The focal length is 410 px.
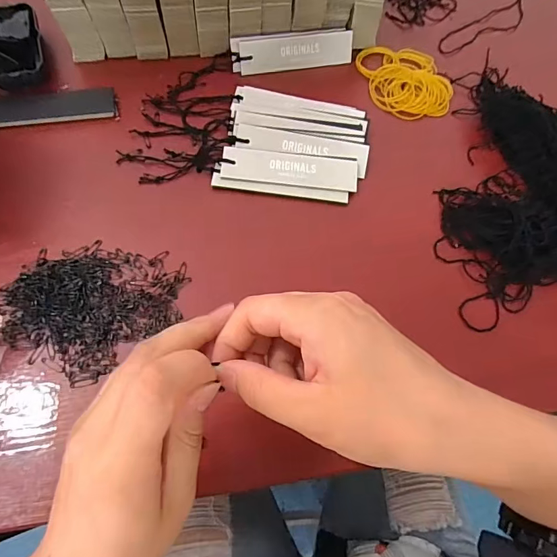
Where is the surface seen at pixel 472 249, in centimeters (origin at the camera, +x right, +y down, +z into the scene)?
(17.2, -2.6, 35.9)

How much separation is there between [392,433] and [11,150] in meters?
0.407

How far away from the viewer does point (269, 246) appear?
1.149 feet

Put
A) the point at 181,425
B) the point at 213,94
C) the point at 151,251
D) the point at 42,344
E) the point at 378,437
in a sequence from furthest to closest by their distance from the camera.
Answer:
the point at 213,94 > the point at 151,251 > the point at 42,344 > the point at 181,425 > the point at 378,437

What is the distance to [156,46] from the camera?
434 mm

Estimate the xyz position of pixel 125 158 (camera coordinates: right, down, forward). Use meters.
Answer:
(-0.144, -0.113, 0.381)

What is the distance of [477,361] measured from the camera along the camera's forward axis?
1.051 feet

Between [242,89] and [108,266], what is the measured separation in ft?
0.752

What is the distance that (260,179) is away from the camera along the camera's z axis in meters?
0.371

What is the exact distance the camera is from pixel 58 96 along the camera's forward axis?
41.2 centimetres

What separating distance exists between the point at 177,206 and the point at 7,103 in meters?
0.207

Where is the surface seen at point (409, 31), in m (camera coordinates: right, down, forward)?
(0.163, -0.307, 0.503)

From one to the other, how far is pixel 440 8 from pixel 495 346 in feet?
1.464

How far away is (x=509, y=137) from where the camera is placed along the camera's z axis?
40.4 centimetres

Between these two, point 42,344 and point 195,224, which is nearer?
point 42,344

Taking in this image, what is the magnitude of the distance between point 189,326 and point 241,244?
161 millimetres

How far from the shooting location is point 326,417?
6.56 inches

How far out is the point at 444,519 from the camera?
456 mm

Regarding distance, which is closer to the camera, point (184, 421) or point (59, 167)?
point (184, 421)

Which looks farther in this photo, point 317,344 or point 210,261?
point 210,261

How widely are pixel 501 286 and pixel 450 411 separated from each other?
221 millimetres

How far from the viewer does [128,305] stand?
318 mm

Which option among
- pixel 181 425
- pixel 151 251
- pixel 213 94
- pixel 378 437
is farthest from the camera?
pixel 213 94
